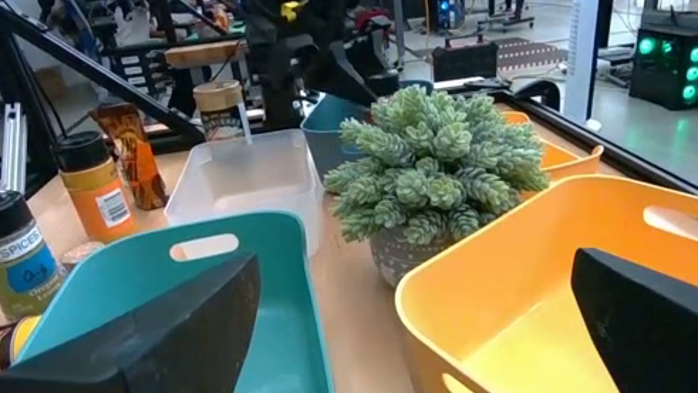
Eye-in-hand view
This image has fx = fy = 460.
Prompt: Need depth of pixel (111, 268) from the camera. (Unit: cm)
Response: approx. 30.8cm

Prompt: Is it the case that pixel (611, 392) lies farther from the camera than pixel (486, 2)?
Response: nope

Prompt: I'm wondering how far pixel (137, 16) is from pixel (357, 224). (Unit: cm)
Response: approx. 219.7cm

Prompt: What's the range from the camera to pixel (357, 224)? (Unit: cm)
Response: approx. 30.2cm

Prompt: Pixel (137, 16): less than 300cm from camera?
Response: yep

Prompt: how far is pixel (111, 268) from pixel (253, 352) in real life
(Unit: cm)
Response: approx. 10.8cm

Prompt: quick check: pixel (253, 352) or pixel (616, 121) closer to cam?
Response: pixel (253, 352)

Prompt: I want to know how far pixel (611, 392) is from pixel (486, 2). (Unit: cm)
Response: approx. 534.7cm

